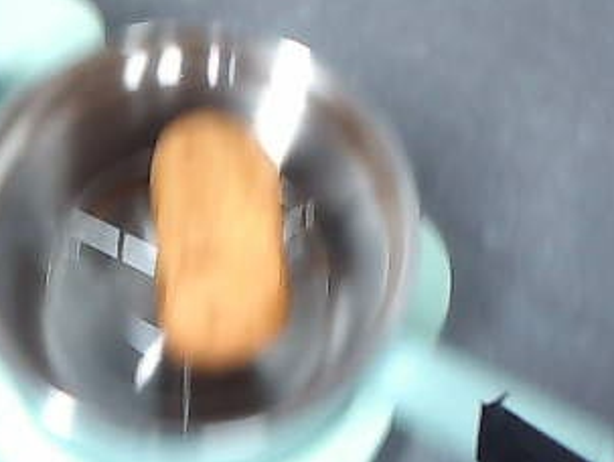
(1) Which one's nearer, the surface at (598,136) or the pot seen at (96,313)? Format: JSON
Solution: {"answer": "pot seen at (96,313)"}
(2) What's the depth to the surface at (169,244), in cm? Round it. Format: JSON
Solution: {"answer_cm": 31}
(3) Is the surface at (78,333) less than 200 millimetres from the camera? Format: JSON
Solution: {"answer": false}
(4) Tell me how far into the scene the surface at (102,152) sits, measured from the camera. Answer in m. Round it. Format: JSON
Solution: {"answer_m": 0.34}
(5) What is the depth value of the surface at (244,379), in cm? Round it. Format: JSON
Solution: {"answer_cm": 31}
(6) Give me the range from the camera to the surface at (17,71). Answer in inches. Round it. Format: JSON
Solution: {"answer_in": 15}
